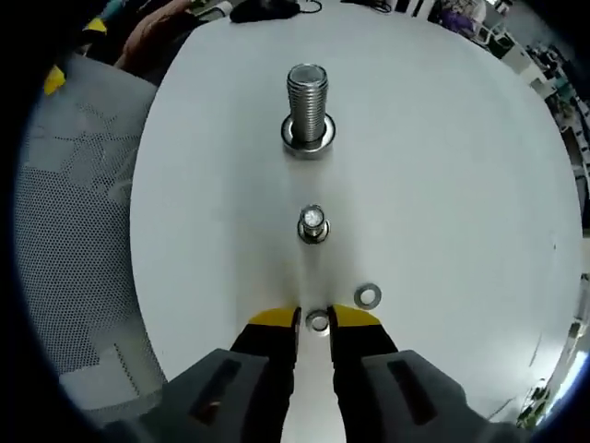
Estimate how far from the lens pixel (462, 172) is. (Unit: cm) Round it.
About 13 centimetres from the camera.
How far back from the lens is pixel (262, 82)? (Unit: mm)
About 149 millimetres from the camera.
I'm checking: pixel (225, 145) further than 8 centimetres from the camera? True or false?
True.
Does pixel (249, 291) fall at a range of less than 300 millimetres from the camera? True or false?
True.
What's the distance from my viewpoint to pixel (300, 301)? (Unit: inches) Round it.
Maybe 5 inches.
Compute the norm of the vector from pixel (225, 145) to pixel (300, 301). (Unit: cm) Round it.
13 centimetres
